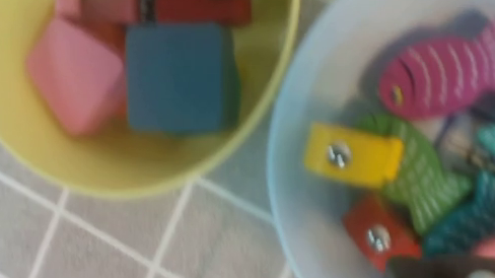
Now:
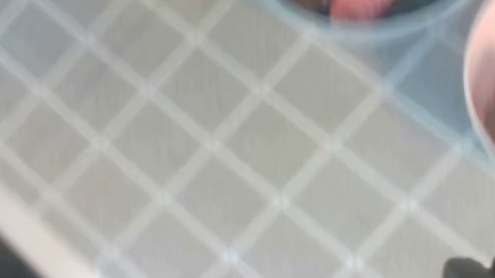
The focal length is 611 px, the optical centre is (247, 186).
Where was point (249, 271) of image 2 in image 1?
out of view
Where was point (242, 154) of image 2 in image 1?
out of view
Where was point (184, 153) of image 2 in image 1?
out of view
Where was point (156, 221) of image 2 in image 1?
out of view
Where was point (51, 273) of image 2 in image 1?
out of view
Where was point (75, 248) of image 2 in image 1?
out of view
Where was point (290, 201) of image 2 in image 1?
out of view
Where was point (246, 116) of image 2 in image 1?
out of view
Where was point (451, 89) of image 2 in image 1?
out of view
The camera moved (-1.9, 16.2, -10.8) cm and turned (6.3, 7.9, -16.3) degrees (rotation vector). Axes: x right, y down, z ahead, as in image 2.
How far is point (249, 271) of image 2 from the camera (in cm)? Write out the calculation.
In image 1: out of view, so can't triangulate
Depth by eye ~ 30.7 cm
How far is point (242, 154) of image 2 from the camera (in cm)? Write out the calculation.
In image 1: out of view, so can't triangulate
Depth by eye ~ 31.7 cm
